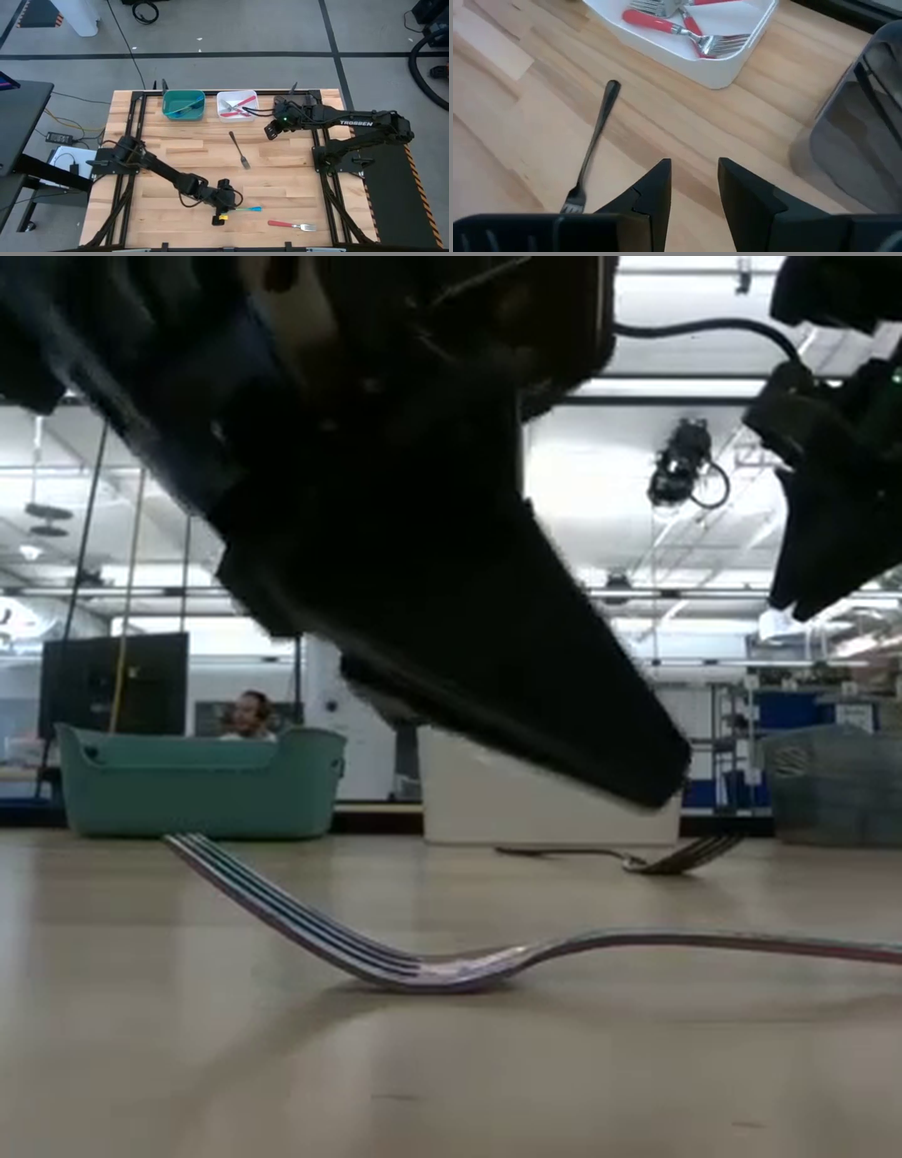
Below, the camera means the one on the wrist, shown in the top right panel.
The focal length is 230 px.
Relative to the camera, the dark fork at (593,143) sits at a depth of 28.0 centimetres.
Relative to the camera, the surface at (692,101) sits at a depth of 27.3 centimetres.
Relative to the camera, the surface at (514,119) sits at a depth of 31.2 centimetres.
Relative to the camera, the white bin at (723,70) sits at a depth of 21.8 centimetres.
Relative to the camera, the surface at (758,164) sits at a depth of 24.1 centimetres.
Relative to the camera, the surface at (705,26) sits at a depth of 29.0 centimetres.
